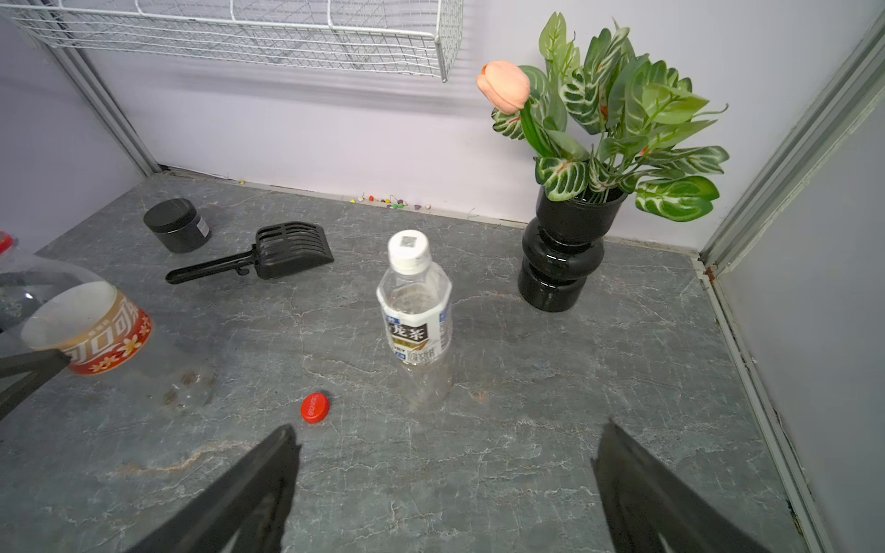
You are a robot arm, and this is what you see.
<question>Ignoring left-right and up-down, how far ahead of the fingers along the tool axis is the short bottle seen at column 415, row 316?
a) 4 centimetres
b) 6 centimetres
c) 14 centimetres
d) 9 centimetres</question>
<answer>c</answer>
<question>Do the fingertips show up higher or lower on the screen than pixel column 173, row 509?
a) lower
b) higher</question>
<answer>b</answer>
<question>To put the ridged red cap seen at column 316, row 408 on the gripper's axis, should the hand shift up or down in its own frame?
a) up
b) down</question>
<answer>b</answer>
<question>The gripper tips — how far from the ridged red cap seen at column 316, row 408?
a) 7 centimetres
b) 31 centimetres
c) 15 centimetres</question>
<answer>b</answer>
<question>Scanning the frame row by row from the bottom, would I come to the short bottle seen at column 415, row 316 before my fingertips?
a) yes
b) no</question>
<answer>b</answer>
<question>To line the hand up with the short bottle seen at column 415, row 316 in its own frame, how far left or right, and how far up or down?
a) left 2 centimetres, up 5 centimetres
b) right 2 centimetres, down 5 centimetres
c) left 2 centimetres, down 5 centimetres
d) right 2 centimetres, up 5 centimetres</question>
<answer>c</answer>
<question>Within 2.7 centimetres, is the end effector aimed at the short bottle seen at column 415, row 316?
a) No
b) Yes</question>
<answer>a</answer>
